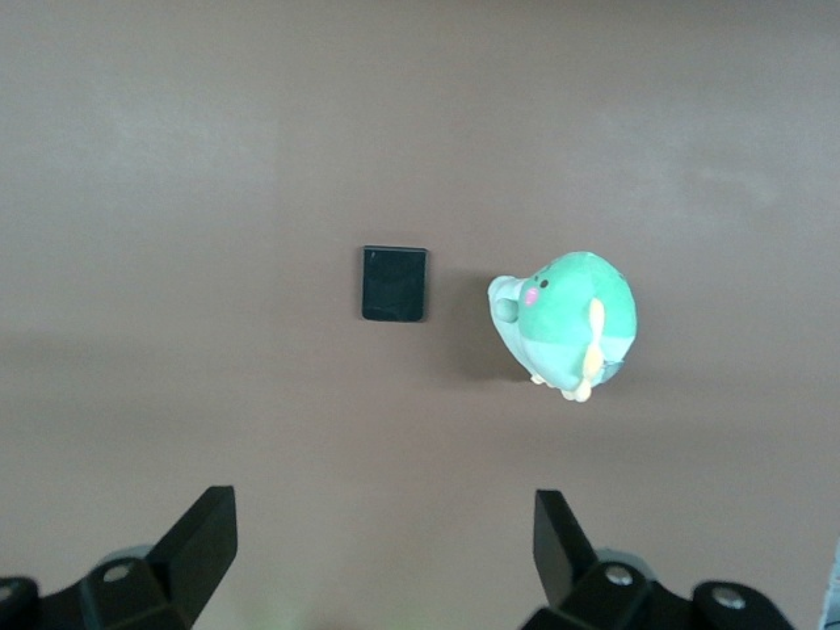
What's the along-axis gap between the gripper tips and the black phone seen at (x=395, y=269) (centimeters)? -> 43.6
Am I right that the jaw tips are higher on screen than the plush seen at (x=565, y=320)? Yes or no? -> No.
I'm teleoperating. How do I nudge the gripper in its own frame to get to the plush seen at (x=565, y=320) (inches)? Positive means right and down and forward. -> [5.2, -1.0, 10.5]
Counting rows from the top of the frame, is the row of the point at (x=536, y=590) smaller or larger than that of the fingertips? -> Larger.
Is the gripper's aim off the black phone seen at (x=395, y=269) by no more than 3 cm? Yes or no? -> No.
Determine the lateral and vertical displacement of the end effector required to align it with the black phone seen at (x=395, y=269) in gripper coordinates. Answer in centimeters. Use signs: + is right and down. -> [-1.7, -6.5]
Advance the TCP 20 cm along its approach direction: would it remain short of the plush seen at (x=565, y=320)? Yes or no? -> Yes.
